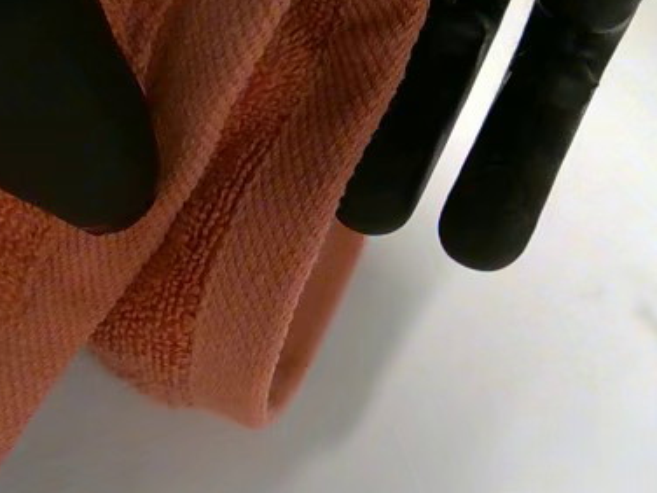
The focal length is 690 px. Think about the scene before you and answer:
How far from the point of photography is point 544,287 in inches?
9.53

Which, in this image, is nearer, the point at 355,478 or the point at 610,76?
the point at 355,478

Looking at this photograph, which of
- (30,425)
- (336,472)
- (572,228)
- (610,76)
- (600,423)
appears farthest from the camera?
(610,76)

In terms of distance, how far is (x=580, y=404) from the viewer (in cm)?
22.0

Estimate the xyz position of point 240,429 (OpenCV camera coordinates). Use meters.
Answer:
(-0.020, 0.042, 0.158)

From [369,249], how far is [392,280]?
0.038 feet

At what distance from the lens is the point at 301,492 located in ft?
0.517

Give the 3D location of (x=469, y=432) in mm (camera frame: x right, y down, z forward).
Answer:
(38, 51, 192)

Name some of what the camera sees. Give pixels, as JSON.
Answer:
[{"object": "orange towel", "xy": [245, 184]}]

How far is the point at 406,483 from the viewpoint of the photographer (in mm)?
173

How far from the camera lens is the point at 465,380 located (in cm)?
20.1

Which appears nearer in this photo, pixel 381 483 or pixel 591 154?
pixel 381 483

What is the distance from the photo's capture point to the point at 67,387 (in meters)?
0.143

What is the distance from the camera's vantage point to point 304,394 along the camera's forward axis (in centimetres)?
17.2

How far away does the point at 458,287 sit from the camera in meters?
0.221

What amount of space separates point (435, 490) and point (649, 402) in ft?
0.327

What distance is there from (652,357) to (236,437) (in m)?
0.164
